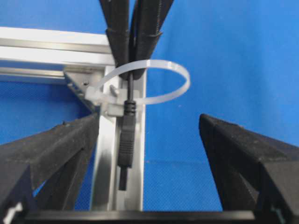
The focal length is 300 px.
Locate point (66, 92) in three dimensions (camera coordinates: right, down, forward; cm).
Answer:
(-5.9, -1.4, 22.6)

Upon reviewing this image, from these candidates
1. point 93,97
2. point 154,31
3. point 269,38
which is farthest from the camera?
point 269,38

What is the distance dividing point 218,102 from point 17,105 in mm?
152

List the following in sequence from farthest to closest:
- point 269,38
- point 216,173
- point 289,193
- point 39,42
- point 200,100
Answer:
point 269,38
point 200,100
point 39,42
point 216,173
point 289,193

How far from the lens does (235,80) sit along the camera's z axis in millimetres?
247

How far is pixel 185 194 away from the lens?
0.645 ft

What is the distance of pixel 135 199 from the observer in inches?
6.47

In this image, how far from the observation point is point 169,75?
0.792 feet

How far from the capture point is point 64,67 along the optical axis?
20.7 cm

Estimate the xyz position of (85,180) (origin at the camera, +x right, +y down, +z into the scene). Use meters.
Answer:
(-0.038, 0.046, 0.195)

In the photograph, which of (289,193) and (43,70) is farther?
(43,70)

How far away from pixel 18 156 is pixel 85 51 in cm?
14.2

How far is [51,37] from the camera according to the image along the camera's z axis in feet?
0.699

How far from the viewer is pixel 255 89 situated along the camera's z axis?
0.244 m

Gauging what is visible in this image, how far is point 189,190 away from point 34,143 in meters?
0.128

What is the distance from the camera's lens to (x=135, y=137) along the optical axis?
183mm

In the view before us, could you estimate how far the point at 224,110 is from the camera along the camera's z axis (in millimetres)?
231

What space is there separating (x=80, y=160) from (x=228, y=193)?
0.210ft

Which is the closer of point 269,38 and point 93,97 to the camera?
point 93,97

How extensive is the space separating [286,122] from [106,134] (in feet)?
0.472

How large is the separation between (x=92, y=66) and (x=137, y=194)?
9.3 cm

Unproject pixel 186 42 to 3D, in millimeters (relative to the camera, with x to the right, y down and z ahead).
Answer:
(37, -59, 261)
